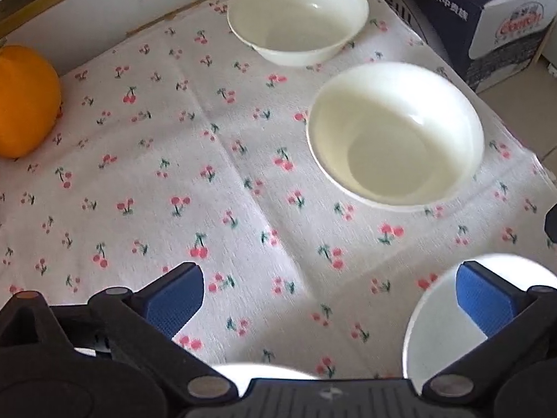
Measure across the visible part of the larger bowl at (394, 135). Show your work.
True size ≈ 11.8 cm
Edge pixels: (306, 136), (484, 136)
Size in pixels = 484 - 306 = 178 px
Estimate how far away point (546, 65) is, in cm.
77.6
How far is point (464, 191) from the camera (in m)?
0.282
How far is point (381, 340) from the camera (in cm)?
23.4
